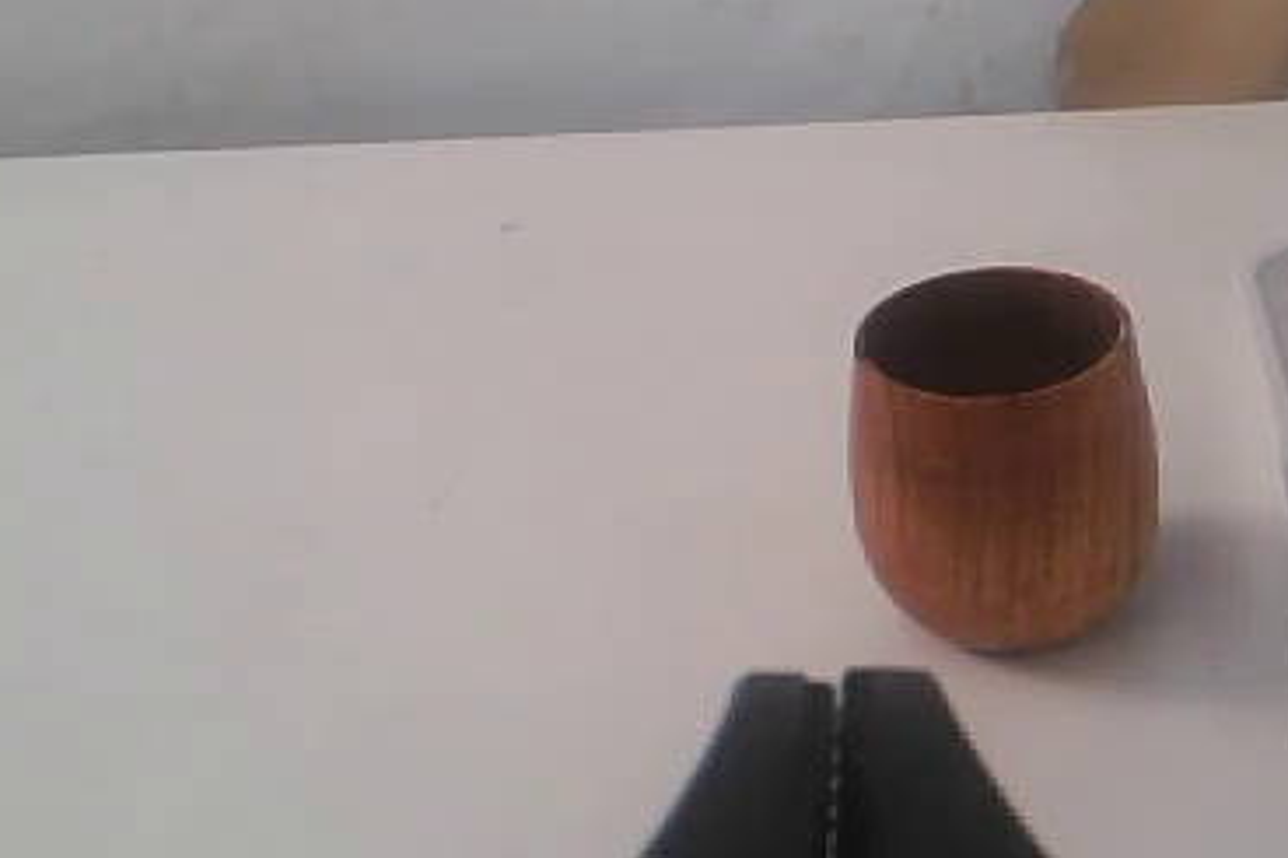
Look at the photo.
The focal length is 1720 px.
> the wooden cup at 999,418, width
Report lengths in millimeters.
71 millimeters
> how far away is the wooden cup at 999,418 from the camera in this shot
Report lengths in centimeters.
37.9 centimeters
